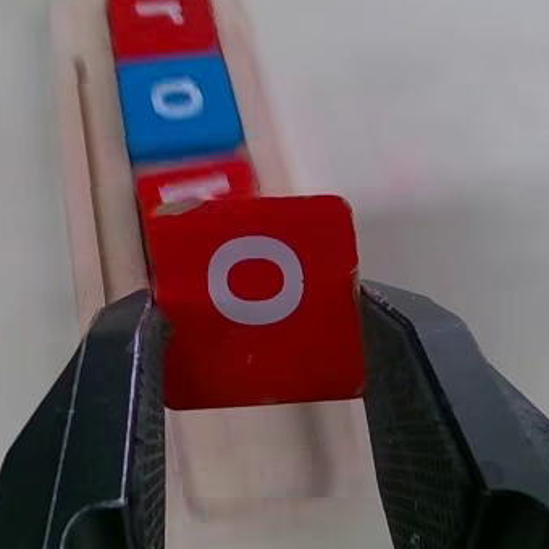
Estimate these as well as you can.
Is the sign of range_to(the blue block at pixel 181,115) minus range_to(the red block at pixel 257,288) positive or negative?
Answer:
positive
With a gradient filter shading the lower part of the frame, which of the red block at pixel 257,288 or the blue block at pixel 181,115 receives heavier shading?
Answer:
the red block
